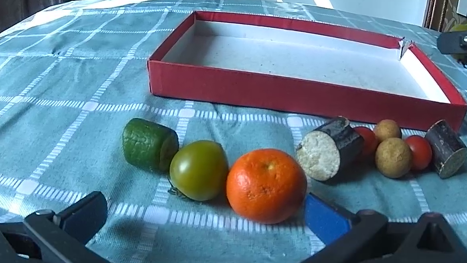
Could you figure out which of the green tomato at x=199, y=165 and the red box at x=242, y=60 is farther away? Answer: That would be the red box.
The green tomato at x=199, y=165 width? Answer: About 3.2 centimetres, judging by the image.
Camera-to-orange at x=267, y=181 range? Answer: The orange at x=267, y=181 sits about 14.8 centimetres away.
